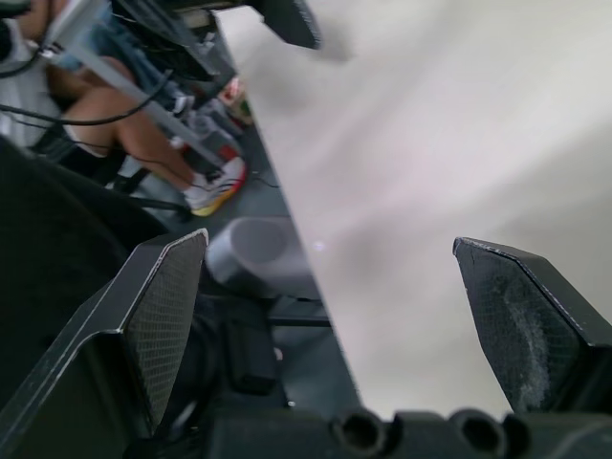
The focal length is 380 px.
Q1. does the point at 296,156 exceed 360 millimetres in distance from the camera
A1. No

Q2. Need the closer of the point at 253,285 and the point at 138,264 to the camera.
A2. point at 138,264

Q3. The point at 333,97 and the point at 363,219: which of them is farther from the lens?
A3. point at 333,97

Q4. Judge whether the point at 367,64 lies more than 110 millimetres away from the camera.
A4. Yes

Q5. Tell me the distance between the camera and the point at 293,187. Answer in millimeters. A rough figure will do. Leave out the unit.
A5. 210

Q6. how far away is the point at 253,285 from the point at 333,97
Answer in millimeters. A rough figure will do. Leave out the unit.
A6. 230

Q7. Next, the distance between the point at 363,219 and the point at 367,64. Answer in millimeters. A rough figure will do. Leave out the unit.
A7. 96

